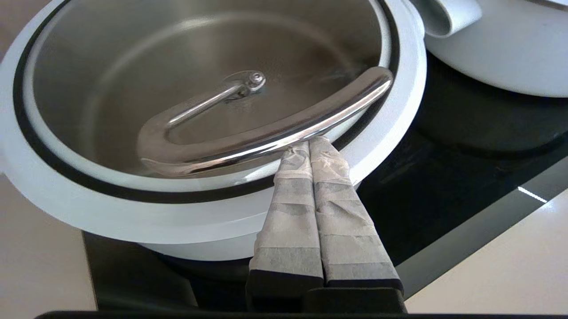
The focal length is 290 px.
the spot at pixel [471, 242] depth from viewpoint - 27.0 centimeters
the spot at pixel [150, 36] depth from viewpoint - 33.3 centimeters
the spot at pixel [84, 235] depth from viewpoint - 27.9 centimeters
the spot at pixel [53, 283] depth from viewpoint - 25.9 centimeters
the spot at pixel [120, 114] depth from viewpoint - 29.8 centimeters
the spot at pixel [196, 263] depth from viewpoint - 26.4 centimeters
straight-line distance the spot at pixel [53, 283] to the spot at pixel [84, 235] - 4.6 centimeters
